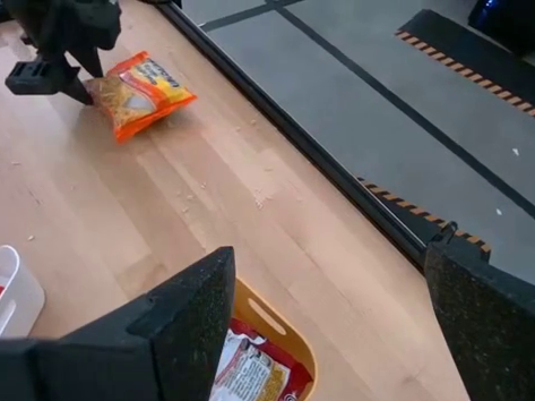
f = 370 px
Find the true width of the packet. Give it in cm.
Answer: approximately 9.8 centimetres
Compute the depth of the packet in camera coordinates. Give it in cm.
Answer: approximately 48.5 centimetres
